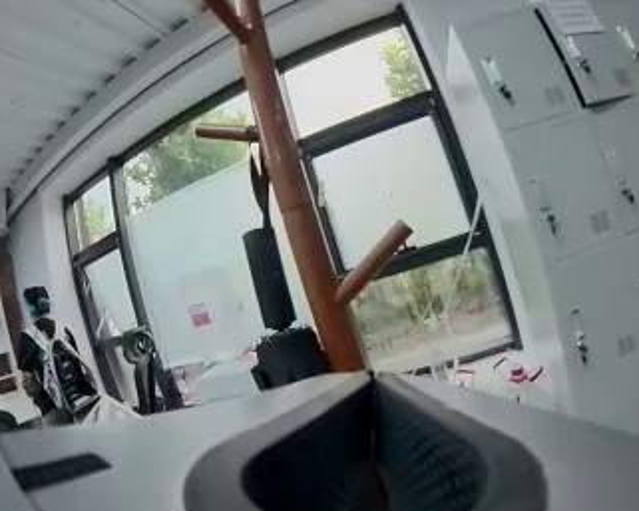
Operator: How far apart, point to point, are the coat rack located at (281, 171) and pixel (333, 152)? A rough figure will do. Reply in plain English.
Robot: The distance from the coat rack located at (281, 171) to pixel (333, 152) is 1.6 m.
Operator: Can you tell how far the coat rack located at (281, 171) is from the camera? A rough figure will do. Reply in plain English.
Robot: Looking through the camera, the coat rack located at (281, 171) is about 0.3 m away.
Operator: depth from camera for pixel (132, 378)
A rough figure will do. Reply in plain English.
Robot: Measured from the camera, pixel (132, 378) is 2.7 m away.
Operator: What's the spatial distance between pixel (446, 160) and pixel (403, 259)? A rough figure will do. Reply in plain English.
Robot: The Euclidean distance from pixel (446, 160) to pixel (403, 259) measures 0.6 m.
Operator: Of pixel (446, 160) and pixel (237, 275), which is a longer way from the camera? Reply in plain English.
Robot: From the camera's viewpoint, the farther of pixel (446, 160) and pixel (237, 275) is pixel (237, 275).
